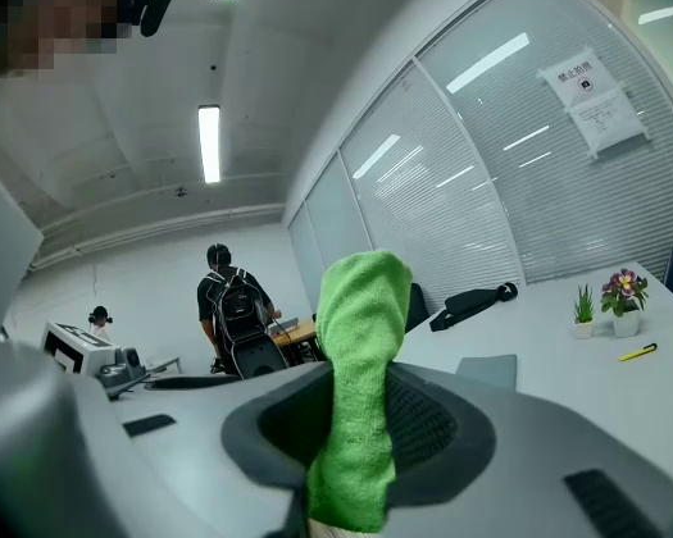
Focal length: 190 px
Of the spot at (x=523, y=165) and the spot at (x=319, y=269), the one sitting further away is the spot at (x=319, y=269).
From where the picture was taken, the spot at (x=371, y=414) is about 0.08 m away.
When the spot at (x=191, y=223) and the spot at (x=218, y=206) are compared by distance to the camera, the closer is the spot at (x=191, y=223).
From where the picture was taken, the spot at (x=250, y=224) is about 3.52 m away.
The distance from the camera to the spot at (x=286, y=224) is 3.62 m.
